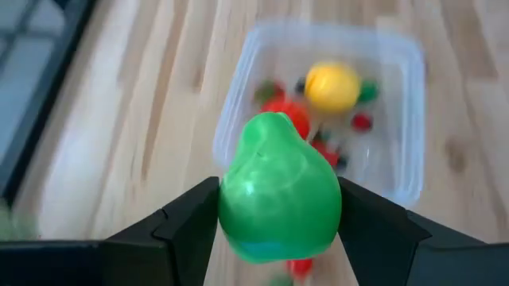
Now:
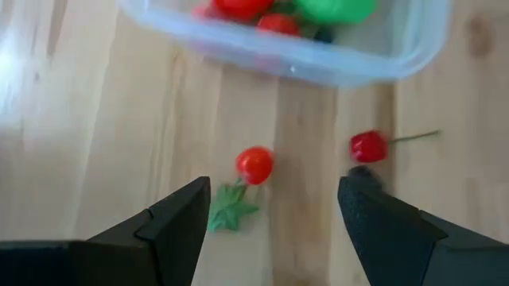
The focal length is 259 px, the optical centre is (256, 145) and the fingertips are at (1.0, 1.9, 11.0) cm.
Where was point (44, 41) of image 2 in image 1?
[140, 165]
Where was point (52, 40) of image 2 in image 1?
[145, 164]
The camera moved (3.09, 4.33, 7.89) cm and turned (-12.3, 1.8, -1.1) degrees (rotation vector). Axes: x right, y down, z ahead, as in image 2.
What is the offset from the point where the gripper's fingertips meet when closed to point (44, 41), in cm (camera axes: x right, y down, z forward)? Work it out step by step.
In image 1: (140, 165)
Lens distortion: small
With the camera's turn undone = (140, 165) rotated by (12.3, -1.8, 1.1) degrees = (129, 107)
Shift in x = 129 - 44 = 85 px
Pixels from centre = 129 - 256 = -127 px
Depth = (focal length * move right - pixels from centre * move ahead) / shift = (259 * 3.09 - (-127) * 7.89) / 85 = (800.31 - (-1002.03)) / 85 = 1802.34 / 85 = 21.2 cm
Right of the camera: about -17.6 cm
Down from the camera: about -8.6 cm
From the fingertips = (right, down, depth) - fingertips = (-17.6, -8.6, 21.2) - (1.0, 1.9, 11.0) = (-18.6, -10.5, 10.2) cm
Between the fingers? no
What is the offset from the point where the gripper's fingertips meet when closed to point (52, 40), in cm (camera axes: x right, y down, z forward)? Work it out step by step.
In image 1: (145, 164)
Lens distortion: small
With the camera's turn undone = (145, 164) rotated by (12.3, -1.8, 1.1) degrees = (134, 106)
Shift in x = 134 - 52 = 82 px
Pixels from centre = 134 - 256 = -122 px
Depth = (focal length * move right - pixels from centre * move ahead) / shift = (259 * 3.09 - (-122) * 7.89) / 82 = (800.31 - (-962.58)) / 82 = 1762.89 / 82 = 21.5 cm
Right of the camera: about -17.3 cm
Down from the camera: about -8.8 cm
From the fingertips = (right, down, depth) - fingertips = (-17.3, -8.8, 21.5) - (1.0, 1.9, 11.0) = (-18.3, -10.7, 10.5) cm
Between the fingers? no
